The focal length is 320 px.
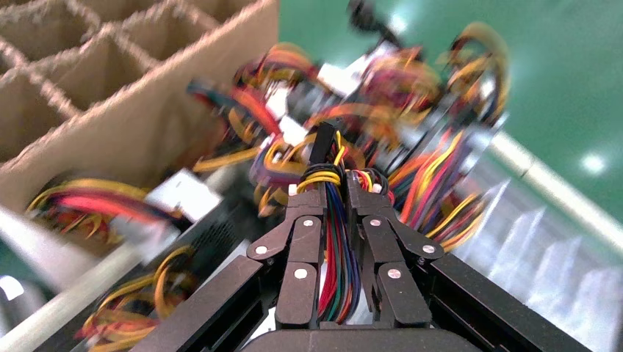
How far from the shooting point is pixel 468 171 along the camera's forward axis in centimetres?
40.5

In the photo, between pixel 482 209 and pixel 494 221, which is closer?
pixel 482 209

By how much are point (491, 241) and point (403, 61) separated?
13.88 inches

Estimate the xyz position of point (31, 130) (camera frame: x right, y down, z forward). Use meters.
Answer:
(-0.303, -0.052, 0.340)

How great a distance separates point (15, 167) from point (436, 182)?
1.153 feet

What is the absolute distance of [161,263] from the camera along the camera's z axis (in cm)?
27.9

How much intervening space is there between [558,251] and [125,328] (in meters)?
0.654

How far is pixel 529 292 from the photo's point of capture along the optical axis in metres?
0.513

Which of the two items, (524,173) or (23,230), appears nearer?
(23,230)

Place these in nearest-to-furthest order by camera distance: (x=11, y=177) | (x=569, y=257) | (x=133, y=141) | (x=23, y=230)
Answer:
(x=11, y=177) → (x=133, y=141) → (x=23, y=230) → (x=569, y=257)

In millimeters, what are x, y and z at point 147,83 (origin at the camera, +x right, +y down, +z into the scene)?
(-167, -96, 319)

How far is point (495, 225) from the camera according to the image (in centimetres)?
56.4

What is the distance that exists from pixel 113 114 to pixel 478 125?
440mm

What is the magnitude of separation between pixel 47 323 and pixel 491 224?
62.6 cm

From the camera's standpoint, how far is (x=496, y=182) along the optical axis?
1.874 feet

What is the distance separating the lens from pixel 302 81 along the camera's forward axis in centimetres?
39.8

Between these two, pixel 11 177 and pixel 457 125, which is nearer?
pixel 11 177

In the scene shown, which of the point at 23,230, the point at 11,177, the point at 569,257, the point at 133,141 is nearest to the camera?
the point at 11,177

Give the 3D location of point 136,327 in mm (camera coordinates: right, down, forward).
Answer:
(-123, 103, 219)

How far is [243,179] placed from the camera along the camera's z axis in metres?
0.399

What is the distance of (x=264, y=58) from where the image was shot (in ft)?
1.185

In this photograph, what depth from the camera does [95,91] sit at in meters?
0.377

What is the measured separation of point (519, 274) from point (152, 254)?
0.543m
